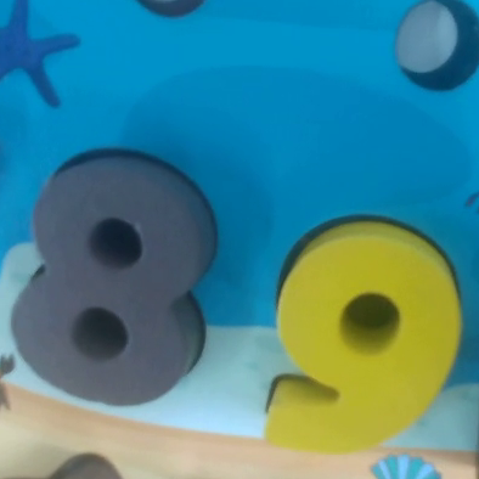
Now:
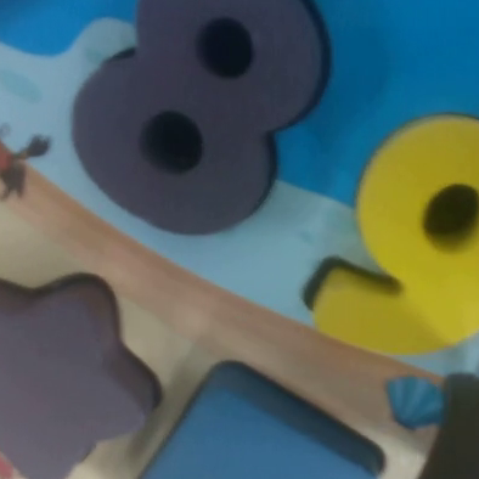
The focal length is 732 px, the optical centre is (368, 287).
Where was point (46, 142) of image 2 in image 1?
[11, 359]
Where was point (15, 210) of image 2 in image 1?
[8, 420]
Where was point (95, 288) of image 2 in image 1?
[92, 465]
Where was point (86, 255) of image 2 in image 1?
[77, 439]
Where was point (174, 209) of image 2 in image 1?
[123, 386]
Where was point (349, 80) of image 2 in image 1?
[234, 224]
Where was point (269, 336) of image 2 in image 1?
[253, 459]
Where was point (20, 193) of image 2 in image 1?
[7, 406]
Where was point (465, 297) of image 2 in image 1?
[401, 380]
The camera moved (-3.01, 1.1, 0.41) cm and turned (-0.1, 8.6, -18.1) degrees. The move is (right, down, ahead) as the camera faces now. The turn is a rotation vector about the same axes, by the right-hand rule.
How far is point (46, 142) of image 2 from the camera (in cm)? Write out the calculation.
Match in image 1: (11, 359)
Lens distortion: small
Without the rotation = (11, 359) rotated by (0.1, -8.6, 18.1) degrees = (-140, 221)
Shift in x = -140 - 46 = -186 px
Pixels from centre = -140 - 368 = -508 px
Depth = (focal length * move right - pixels from centre * move ahead) / shift = (732 * (-3.01) - (-508) * 0.41) / (-186) = (-2203.32 - (-208.28)) / (-186) = -1995.04 / (-186) = 10.7 cm
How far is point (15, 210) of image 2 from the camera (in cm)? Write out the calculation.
Match in image 1: (8, 420)
Lens distortion: too large to triangulate
Depth: about 11.0 cm
